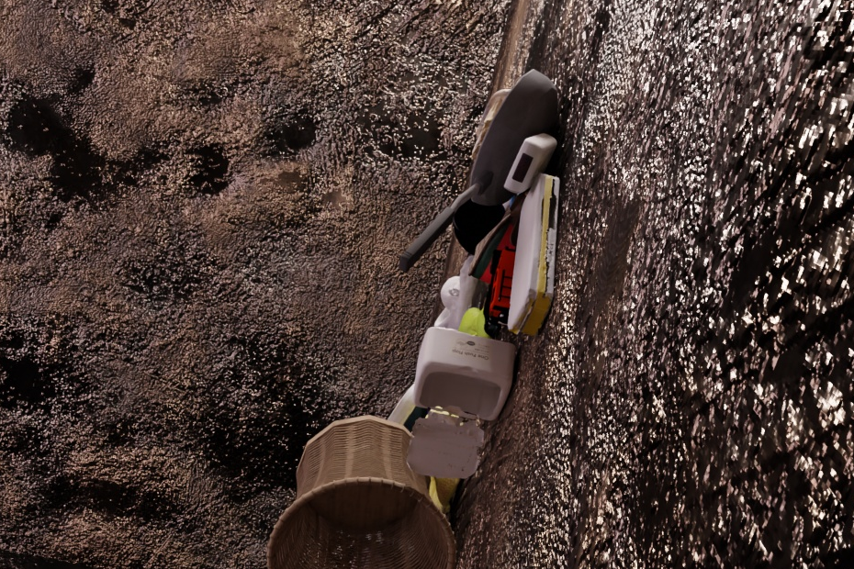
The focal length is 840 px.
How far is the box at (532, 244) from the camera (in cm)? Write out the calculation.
Endpoints: (545, 174), (528, 334)
Actual size ≈ 17.1 cm
Size in the image = √((545 - 528)² + (334 - 174)²) = 161 px
Depth = focal length × actual size / size in the image = 840 × 17.1 / 161 = 89.2 cm
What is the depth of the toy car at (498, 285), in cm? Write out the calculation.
Endpoints: (506, 248), (496, 321)
Actual size ≈ 8.3 cm
Size in the image = √((506 - 496)² + (321 - 248)²) = 74 px
Depth = focal length × actual size / size in the image = 840 × 8.3 / 74 = 94.2 cm
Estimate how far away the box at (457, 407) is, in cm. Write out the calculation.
Endpoints: (469, 334), (446, 477)
Actual size ≈ 17.0 cm
Size in the image = √((469 - 446)² + (477 - 334)²) = 145 px
Depth = focal length × actual size / size in the image = 840 × 17.0 / 145 = 98.5 cm
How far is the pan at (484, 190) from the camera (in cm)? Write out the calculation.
Endpoints: (520, 78), (411, 267)
Actual size ≈ 25.7 cm
Size in the image = √((520 - 411)² + (267 - 78)²) = 218 px
Depth = focal length × actual size / size in the image = 840 × 25.7 / 218 = 99.0 cm
